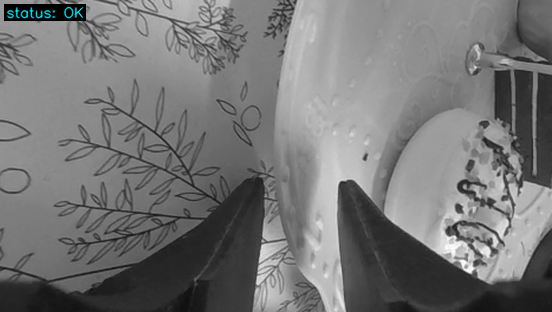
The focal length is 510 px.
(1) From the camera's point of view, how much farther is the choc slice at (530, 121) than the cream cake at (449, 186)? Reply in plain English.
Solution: The camera's distance to the choc slice at (530, 121) is greater than its distance to the cream cake at (449, 186) by 4.6cm.
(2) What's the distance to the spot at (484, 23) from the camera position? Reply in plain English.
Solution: The estimated depth of the spot at (484, 23) from the camera is 20.9cm.
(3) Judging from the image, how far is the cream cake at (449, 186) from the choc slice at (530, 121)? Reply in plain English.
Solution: The distance separating the cream cake at (449, 186) and the choc slice at (530, 121) is roughly 7.5cm.
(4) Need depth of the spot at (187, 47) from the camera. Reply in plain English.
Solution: The camera is separated from the spot at (187, 47) by 12.5cm.
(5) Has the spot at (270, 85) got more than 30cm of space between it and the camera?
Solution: No.
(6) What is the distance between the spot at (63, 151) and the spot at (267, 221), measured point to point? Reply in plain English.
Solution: Measured in 3D, the distance from the spot at (63, 151) to the spot at (267, 221) is 6.9cm.
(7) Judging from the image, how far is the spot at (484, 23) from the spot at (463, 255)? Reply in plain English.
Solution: A string stretched from the spot at (484, 23) to the spot at (463, 255) would measure 9.9cm.
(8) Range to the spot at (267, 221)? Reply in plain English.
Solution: The distance between the lens and the spot at (267, 221) is 16.2cm.
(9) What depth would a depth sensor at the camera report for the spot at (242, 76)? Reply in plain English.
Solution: The spot at (242, 76) lies at roughly 13.8cm from the camera.
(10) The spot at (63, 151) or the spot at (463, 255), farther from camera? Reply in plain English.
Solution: Between the spot at (63, 151) and the spot at (463, 255), the more distant from the lens is the spot at (463, 255).
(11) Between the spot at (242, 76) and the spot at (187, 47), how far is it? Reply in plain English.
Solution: The spot at (187, 47) and the spot at (242, 76) are 1.9cm apart.
